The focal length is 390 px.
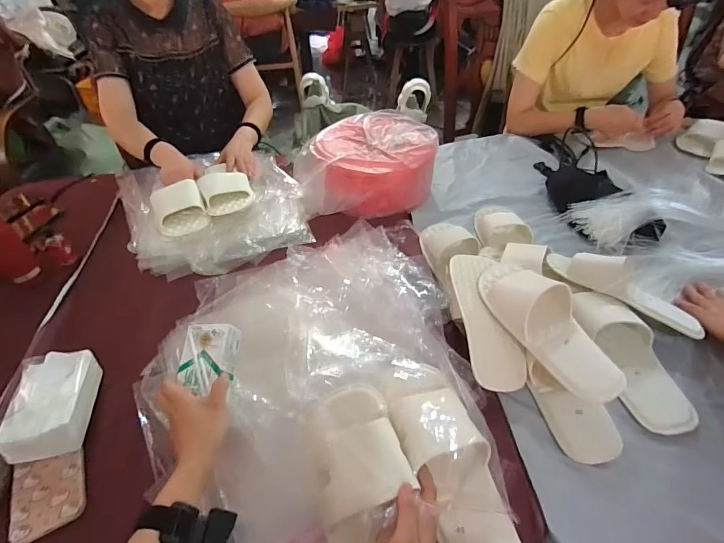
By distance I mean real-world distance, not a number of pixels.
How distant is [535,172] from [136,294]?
0.90m

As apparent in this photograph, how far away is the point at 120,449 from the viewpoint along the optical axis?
0.56m

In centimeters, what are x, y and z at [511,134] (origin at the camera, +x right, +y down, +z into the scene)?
(40.7, -37.4, 106.4)

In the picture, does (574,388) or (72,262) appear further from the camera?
(72,262)

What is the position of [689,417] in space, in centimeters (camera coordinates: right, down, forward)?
(44.0, 19.6, 52.5)

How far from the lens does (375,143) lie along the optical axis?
34.00 inches

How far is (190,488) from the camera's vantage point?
420 mm

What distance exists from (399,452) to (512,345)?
24.4 cm

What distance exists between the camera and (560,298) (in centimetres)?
56.8

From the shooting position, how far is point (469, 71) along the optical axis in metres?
1.35

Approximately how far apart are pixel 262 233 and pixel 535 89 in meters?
0.81

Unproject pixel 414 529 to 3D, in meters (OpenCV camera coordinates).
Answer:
(0.053, 0.260, 0.393)

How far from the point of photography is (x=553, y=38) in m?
0.99

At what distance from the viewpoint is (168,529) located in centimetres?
37.8

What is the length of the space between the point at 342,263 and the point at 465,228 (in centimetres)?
30.1

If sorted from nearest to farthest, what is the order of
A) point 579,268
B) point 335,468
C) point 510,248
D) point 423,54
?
point 335,468
point 579,268
point 510,248
point 423,54

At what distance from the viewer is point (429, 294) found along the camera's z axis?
69.0 cm

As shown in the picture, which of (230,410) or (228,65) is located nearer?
(230,410)

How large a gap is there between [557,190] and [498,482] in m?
0.64

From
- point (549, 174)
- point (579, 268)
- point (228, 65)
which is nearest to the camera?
point (579, 268)

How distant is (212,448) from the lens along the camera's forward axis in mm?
458

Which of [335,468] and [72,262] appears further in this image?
[72,262]

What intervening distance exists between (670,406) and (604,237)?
301 millimetres
